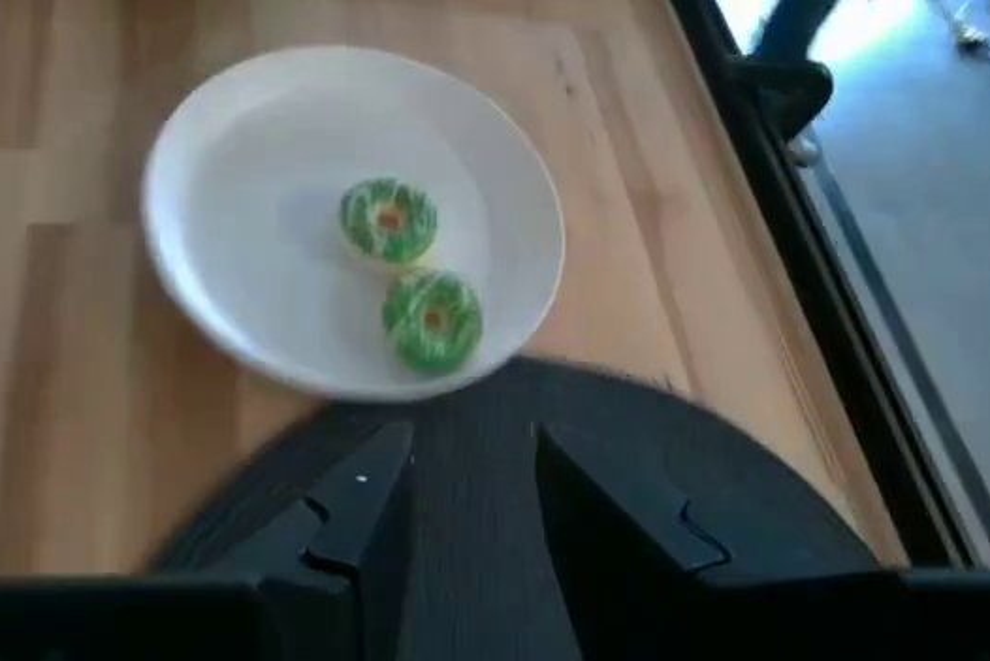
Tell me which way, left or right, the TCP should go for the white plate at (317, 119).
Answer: left
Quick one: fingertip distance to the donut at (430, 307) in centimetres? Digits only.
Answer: 16.8
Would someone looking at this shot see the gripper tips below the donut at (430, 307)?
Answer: yes
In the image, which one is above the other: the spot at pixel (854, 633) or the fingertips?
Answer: the fingertips
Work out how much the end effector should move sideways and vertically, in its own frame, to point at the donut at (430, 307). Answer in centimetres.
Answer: 0.9 left and 2.6 down
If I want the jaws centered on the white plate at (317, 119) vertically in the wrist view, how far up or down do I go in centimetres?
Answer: 5.3 up
